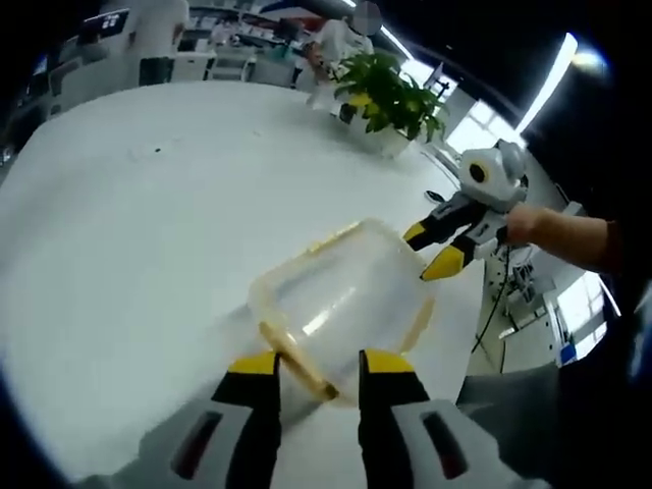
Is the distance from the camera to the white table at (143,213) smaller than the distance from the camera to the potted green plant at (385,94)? Yes
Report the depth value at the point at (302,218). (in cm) 28.4 cm
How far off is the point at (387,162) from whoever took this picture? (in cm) 60.8 cm
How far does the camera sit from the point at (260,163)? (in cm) 32.6 cm
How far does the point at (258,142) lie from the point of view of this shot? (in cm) 36.9 cm
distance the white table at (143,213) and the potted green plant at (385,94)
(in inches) 23.9 in
